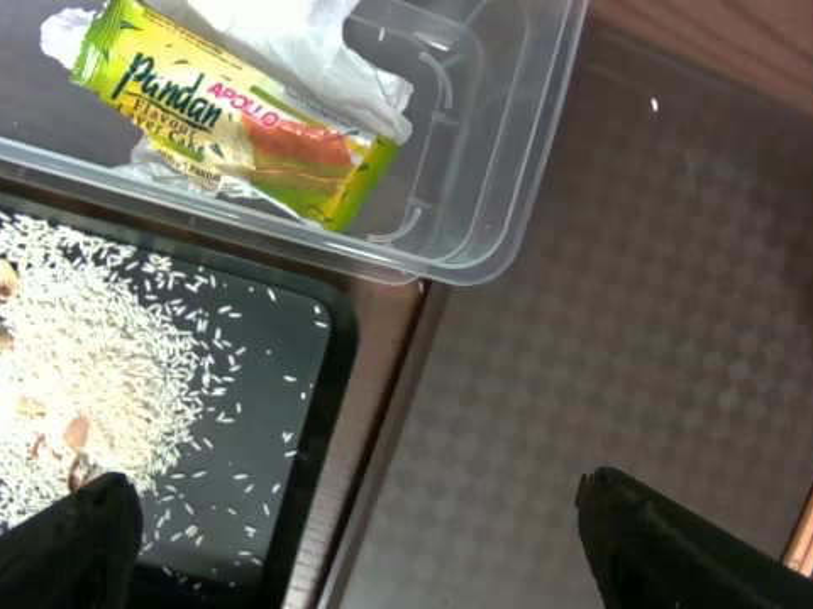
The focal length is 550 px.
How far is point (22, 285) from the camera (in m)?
0.27
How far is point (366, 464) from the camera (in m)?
0.29
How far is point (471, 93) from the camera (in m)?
0.28
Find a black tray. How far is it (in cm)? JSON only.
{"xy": [300, 347], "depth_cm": 28.9}
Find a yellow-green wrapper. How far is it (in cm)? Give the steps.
Position in the image: (232, 127)
Opposite edges: (83, 46), (363, 200)
Apparent span = √((363 - 83)² + (200 - 46)²) = 320 px
Physical span ≈ 13.3 cm
Distance from the camera = focal length × physical span / apparent span = 550 × 13.3 / 320 = 22.9 cm
